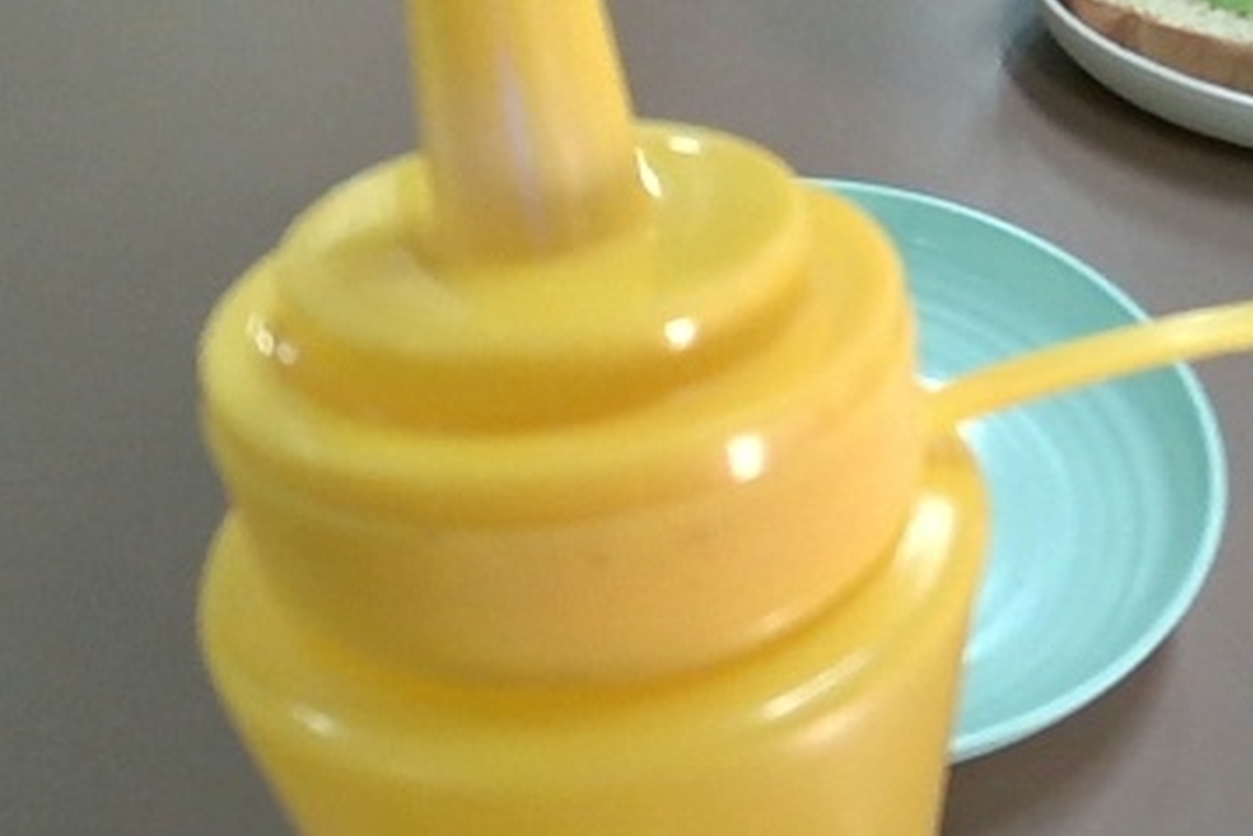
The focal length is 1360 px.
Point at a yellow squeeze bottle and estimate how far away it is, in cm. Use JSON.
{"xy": [596, 561], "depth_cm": 6.2}
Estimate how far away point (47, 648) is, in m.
0.29
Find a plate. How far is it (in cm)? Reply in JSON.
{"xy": [1100, 473], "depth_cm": 33.0}
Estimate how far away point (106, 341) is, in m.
0.36
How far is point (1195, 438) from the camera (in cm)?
32.0
